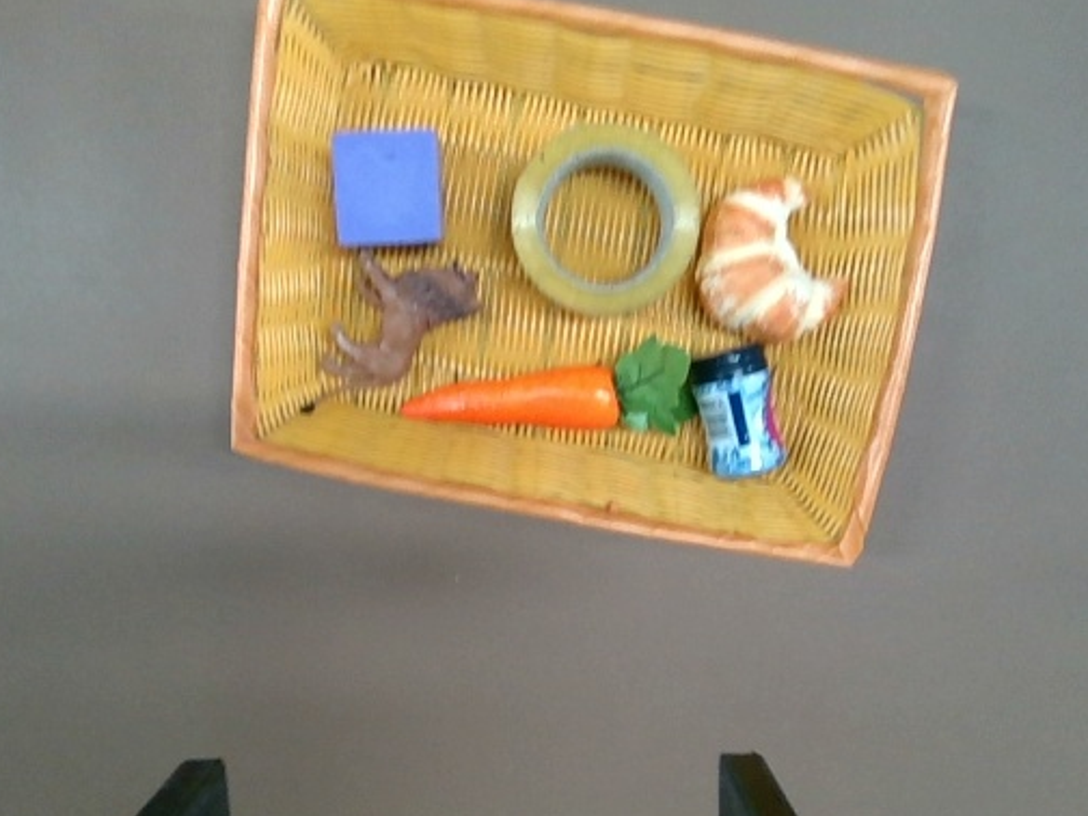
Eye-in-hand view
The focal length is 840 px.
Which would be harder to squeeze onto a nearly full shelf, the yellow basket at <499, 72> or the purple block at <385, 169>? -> the yellow basket
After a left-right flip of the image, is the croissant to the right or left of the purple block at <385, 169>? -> left
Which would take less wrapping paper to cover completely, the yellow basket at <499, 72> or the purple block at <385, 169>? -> the purple block
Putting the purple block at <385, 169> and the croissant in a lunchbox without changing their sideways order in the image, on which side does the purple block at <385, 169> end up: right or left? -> left
